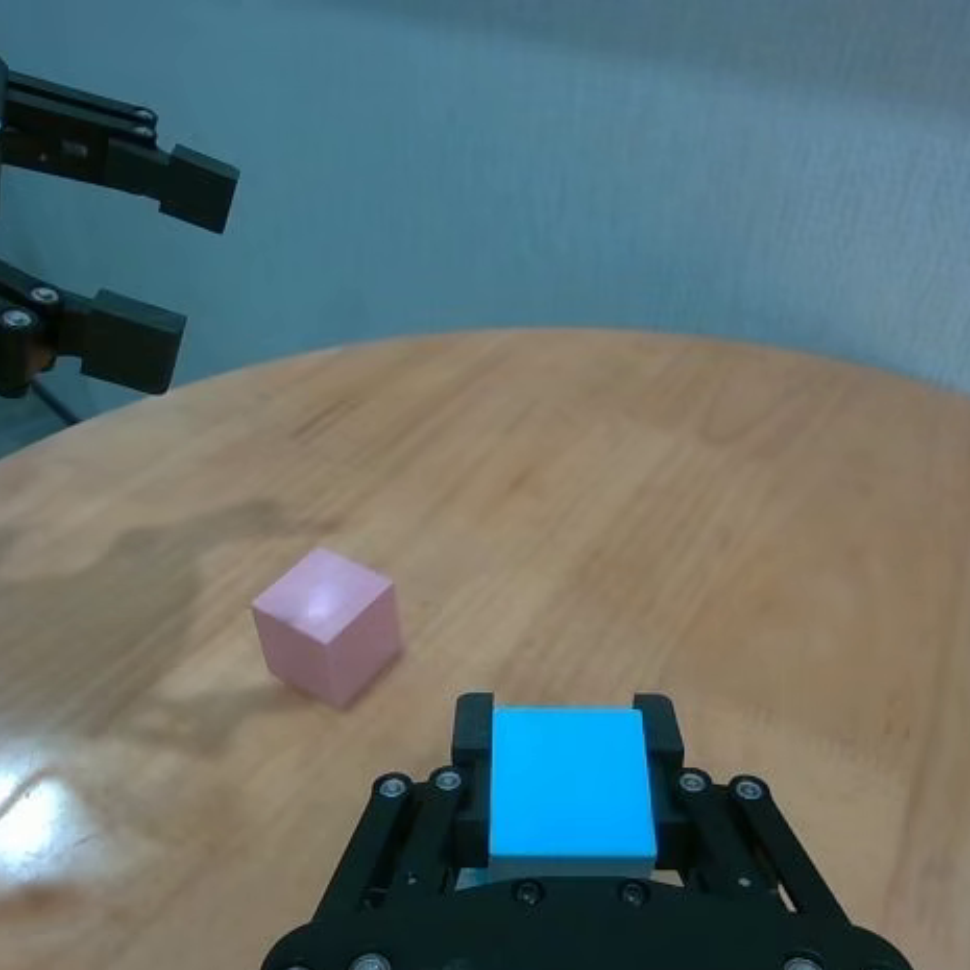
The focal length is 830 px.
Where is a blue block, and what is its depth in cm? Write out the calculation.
Position in the image: (572, 802)
Edges: (491, 793), (649, 793)
Apparent size = 649 - 491 = 158 px
Physical size ≈ 2.7 cm
Depth = focal length · physical size / apparent size = 830 · 2.7 / 158 = 14.2 cm
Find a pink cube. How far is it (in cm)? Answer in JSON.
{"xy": [326, 624], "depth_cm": 23.3}
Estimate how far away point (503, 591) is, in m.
0.289
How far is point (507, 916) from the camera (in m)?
0.108
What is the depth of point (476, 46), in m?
0.528
